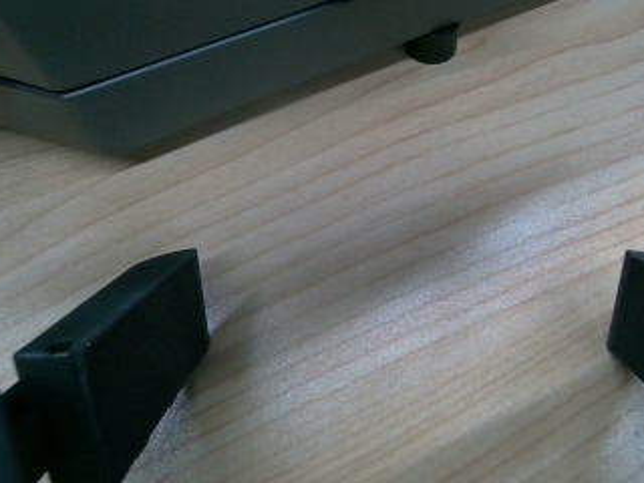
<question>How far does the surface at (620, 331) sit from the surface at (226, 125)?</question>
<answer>approx. 11.3 centimetres</answer>
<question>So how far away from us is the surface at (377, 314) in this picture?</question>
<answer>approx. 10.2 centimetres</answer>
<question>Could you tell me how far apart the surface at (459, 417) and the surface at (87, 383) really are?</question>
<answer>approx. 7.0 centimetres</answer>
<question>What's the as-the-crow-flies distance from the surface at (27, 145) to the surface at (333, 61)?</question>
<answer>approx. 9.1 centimetres</answer>
